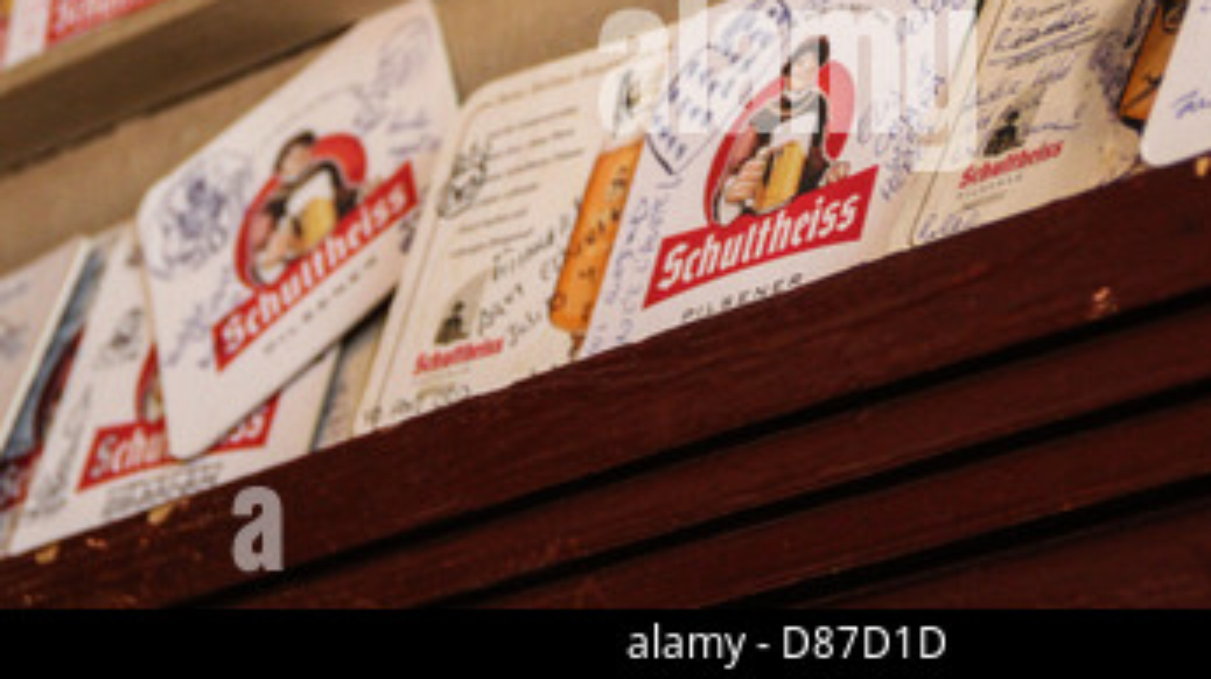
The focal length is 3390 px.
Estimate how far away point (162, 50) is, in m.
0.859
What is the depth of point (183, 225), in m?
0.826
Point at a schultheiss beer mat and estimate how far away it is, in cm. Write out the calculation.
Position in the image: (292, 222)
Endpoints: (169, 439), (432, 8)
Size in pixels = √((432 - 169)² + (439 - 8)²) = 505 px
Real size ≈ 12.0 cm
Depth = focal length · real size / size in pixels = 3390 · 12.0 / 505 = 80.6 cm
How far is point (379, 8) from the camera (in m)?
0.839
